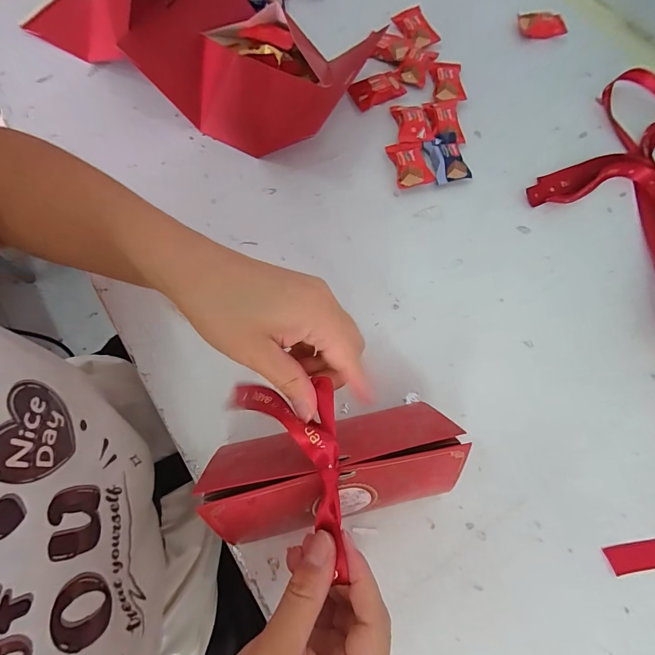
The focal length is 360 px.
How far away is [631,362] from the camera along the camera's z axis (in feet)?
1.01

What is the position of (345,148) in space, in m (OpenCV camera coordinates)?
(0.020, -0.187, 0.376)

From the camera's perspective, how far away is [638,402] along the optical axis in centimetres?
29.7

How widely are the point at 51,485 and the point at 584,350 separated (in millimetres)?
405

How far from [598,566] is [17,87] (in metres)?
0.70

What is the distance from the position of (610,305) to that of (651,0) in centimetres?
45.5

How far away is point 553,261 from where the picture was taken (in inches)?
13.37

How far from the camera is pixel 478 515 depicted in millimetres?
269

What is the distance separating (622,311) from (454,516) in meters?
0.25

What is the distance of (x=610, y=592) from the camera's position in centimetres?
25.2

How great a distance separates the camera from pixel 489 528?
266 mm

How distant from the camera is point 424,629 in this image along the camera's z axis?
24.4 centimetres

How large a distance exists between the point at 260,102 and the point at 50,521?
1.226ft

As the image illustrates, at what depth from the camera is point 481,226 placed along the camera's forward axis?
34.8 centimetres

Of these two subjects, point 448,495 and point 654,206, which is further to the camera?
point 654,206

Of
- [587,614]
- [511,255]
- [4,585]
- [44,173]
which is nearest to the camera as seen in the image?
[4,585]

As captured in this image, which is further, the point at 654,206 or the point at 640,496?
the point at 654,206

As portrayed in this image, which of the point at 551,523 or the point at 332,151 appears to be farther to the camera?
the point at 332,151

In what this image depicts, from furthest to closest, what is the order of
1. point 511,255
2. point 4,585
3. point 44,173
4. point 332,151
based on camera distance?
point 332,151
point 511,255
point 44,173
point 4,585

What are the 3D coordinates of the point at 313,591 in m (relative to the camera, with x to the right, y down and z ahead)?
(-0.006, 0.125, 0.168)

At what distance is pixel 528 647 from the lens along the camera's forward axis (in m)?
0.24

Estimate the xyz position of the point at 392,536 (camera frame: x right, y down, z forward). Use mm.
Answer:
(50, 157, 263)

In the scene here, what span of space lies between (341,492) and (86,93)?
478 millimetres
